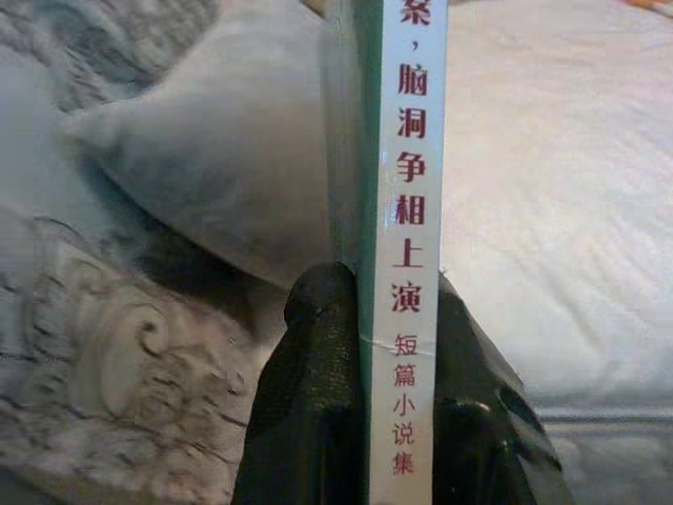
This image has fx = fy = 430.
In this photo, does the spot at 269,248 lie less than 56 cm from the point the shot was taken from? Yep.
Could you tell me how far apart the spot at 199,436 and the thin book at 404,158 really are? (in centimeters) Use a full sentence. Measured in 3D, the distance from the spot at 199,436 to the thin book at 404,158 is 26.9 cm.
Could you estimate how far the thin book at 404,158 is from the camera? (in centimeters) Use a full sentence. The depth of the thin book at 404,158 is 6.3 cm.
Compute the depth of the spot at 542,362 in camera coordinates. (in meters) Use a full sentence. In camera coordinates, the spot at 542,362 has a depth of 0.362 m.
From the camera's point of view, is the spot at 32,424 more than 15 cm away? Yep.
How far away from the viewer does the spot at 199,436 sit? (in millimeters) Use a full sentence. The spot at 199,436 is at a depth of 275 mm.
